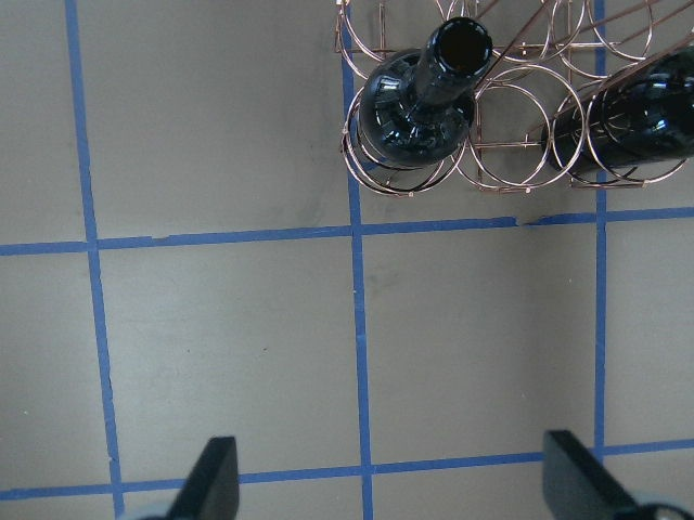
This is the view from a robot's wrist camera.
The bottle @ <418, 103> has a depth from the camera of 27.3 cm.
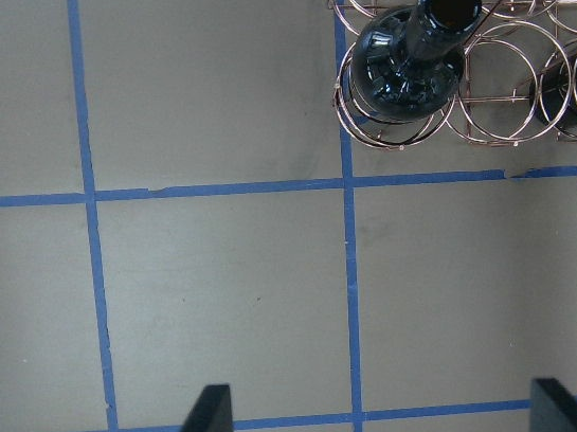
The bottle @ <408, 55> has a depth from the camera of 27.1 cm.
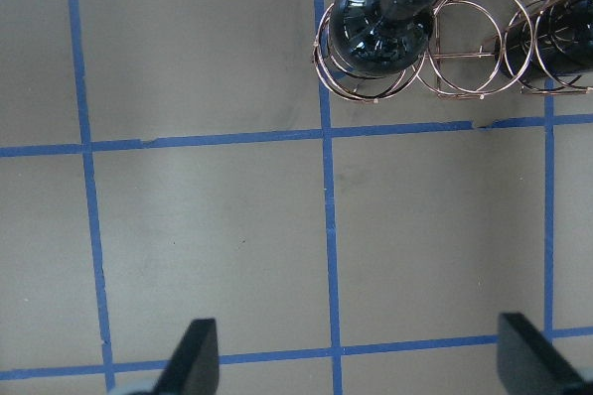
The bottle @ <380, 22> has a depth from the camera of 28.0 cm.
